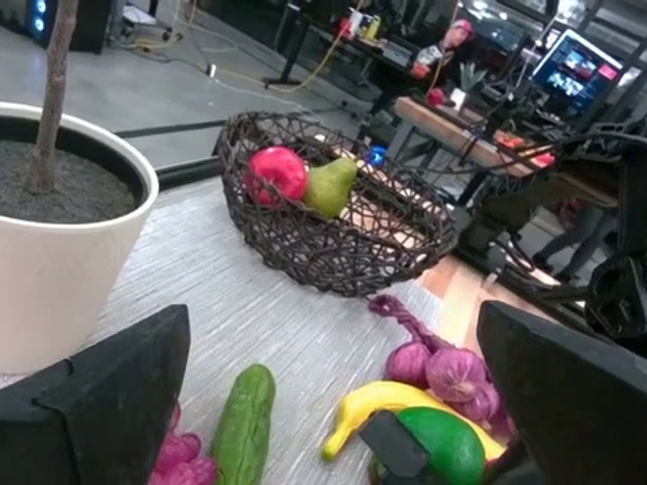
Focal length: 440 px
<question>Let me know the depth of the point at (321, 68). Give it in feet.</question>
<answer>15.2 ft</answer>
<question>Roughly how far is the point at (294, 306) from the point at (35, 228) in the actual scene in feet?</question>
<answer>1.0 ft</answer>
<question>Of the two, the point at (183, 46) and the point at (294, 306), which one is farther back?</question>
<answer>the point at (183, 46)</answer>
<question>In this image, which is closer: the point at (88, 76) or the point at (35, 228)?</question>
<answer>the point at (35, 228)</answer>
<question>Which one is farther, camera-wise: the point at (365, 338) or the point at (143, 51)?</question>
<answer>the point at (143, 51)</answer>
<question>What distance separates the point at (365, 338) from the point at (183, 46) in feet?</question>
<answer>14.9 ft</answer>
